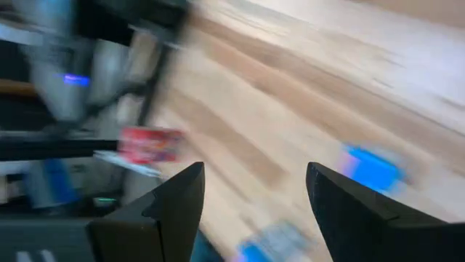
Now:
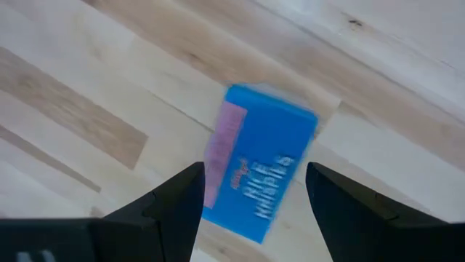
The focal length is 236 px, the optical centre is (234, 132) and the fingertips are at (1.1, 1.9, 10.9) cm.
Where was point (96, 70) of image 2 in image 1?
[261, 127]
